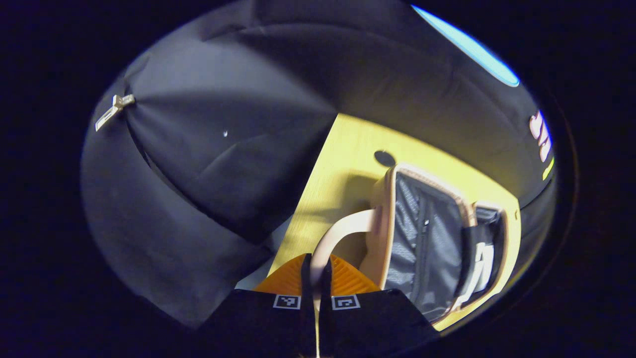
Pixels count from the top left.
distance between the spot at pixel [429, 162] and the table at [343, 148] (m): 0.246
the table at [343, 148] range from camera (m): 0.351
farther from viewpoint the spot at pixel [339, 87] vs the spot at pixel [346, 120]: spot at pixel [346, 120]
